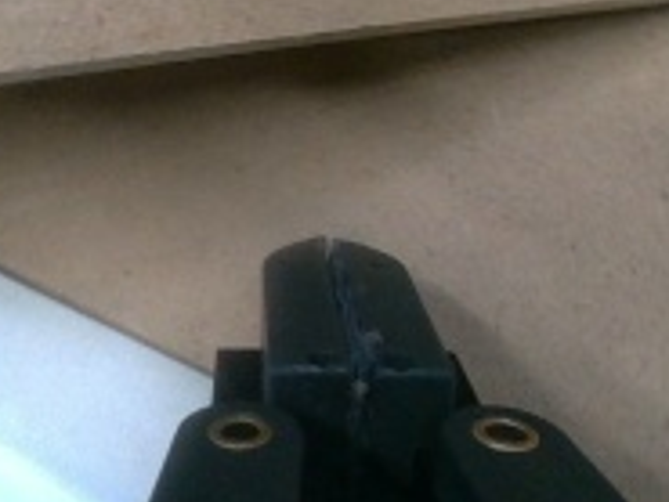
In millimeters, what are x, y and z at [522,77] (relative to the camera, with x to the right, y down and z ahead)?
(35, -33, 156)

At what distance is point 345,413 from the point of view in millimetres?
79

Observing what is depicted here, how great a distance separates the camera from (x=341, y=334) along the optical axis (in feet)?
0.275

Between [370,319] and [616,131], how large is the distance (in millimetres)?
86

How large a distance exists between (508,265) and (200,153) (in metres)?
0.057

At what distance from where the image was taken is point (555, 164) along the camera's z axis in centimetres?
14.9

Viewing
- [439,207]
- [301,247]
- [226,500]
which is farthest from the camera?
[439,207]

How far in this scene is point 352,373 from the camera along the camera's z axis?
0.079 metres

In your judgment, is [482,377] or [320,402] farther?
[482,377]

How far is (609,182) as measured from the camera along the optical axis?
14.8cm

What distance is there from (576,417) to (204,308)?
0.056 m

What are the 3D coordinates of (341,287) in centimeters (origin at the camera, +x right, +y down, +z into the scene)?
(0.1, 0.4, 9.4)

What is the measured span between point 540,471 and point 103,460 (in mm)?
62

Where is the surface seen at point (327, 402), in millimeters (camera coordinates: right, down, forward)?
(-1, 15, 79)

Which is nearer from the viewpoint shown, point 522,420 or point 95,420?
point 522,420

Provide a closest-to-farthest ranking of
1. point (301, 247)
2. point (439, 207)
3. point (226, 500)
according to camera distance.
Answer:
point (226, 500) → point (301, 247) → point (439, 207)

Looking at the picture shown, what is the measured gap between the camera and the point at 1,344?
0.130m

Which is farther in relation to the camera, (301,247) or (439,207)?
(439,207)

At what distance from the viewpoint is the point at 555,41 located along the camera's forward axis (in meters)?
0.159

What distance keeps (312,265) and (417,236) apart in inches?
1.43

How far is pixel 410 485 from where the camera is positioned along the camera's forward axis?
0.265ft

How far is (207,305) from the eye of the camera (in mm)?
123

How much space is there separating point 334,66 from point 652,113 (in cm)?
6.0
